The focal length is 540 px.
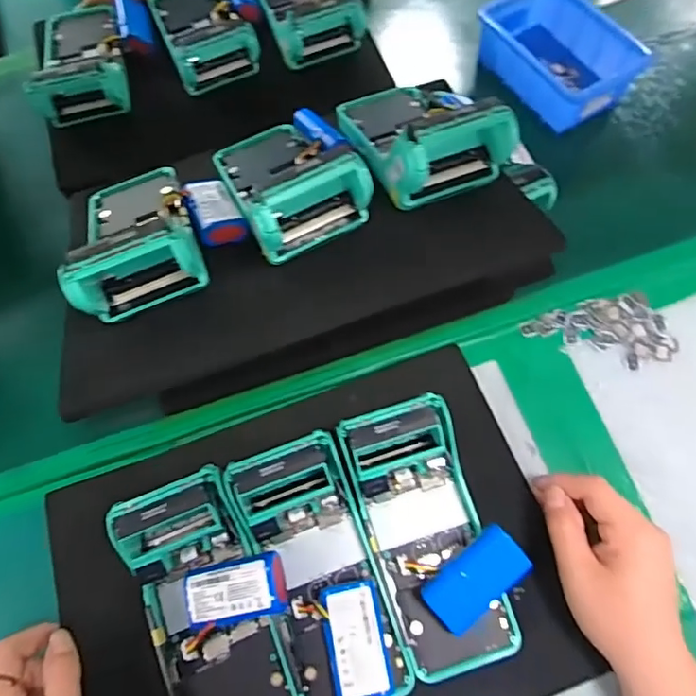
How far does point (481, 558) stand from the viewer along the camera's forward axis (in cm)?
35.2

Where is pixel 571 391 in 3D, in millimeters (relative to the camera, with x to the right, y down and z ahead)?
(183, 35, 447)

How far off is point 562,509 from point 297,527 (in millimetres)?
183

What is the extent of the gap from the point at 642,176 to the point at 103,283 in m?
0.494

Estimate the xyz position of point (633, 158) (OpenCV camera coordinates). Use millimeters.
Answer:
(279, -186, 530)

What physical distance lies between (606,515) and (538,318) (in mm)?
179

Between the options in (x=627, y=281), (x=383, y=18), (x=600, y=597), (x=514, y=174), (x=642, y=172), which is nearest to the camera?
(x=600, y=597)

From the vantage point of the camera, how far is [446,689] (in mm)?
363

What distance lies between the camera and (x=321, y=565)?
15.18 inches

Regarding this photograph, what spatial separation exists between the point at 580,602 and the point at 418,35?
0.649m

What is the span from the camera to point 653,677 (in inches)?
12.75

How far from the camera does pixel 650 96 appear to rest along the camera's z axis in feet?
1.784

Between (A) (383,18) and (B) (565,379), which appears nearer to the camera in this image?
(B) (565,379)

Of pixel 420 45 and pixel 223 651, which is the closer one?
pixel 223 651

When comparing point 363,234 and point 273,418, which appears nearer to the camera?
point 363,234

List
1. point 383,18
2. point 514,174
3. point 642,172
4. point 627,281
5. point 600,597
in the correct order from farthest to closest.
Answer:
point 383,18 > point 642,172 > point 627,281 > point 514,174 > point 600,597

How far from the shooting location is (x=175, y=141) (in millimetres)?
557

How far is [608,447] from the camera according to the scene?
0.426 metres

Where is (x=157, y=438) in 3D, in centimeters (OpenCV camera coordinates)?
(-15.3, 7.2, 43.7)

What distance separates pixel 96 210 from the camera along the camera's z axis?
1.462 feet

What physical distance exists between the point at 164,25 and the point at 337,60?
0.625 ft

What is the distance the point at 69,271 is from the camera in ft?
1.055

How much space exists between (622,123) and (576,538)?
0.413m
